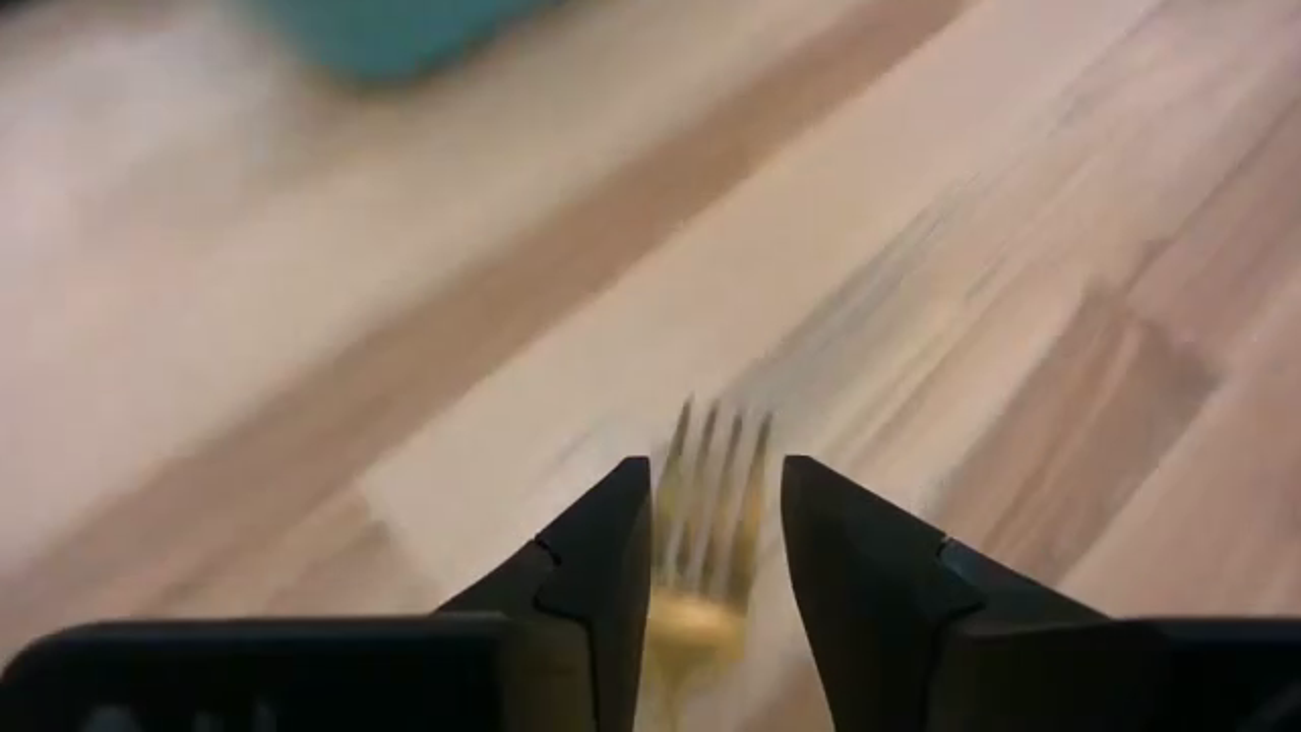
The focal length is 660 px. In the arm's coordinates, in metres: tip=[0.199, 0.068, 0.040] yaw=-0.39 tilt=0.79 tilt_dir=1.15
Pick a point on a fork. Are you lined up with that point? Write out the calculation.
Fork: at (706, 501)
Where the gripper would land, going straight down: (695, 546)
Offset right in the picture: about 0.003 m
Offset up in the picture: about 0.011 m
Picture right, in the arm's axes = (cos(yaw), sin(yaw)) = (cos(-0.39), sin(-0.39)) = (0.925, -0.380)
Picture up, in the arm's axes = (-sin(yaw), cos(yaw)) = (0.380, 0.925)
Move = offset right * picture right + offset up * picture up = 0.003 * (0.925, -0.380) + 0.011 * (0.380, 0.925) = (0.007, 0.009) m
Target = tip + move = (0.199, 0.068) + (0.007, 0.009) = (0.206, 0.077) m
Distance to move = sqrt(0.007^2 + 0.009^2) = 0.011 m
Lined up (within 0.02 m)? 0.011 < 0.02, so yes
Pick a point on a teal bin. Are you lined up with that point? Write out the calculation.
Teal bin: at (377, 39)
Where the gripper would land, going straight down: (695, 546)
Offset right in the picture: about -0.092 m
Offset up in the picture: about 0.142 m
Picture right, in the arm's axes = (cos(yaw), sin(yaw)) = (cos(-0.39), sin(-0.39)) = (0.925, -0.380)
Picture up, in the arm's axes = (-sin(yaw), cos(yaw)) = (0.380, 0.925)
Move = offset right * picture right + offset up * picture up = -0.092 * (0.925, -0.380) + 0.142 * (0.380, 0.925) = (-0.031, 0.166) m
Target = tip + move = (0.199, 0.068) + (-0.031, 0.166) = (0.168, 0.234) m
Distance to move = sqrt((-0.031)^2 + 0.166^2) = 0.169 m
Lined up (within 0.02 m)? 0.169 >= 0.02, so no
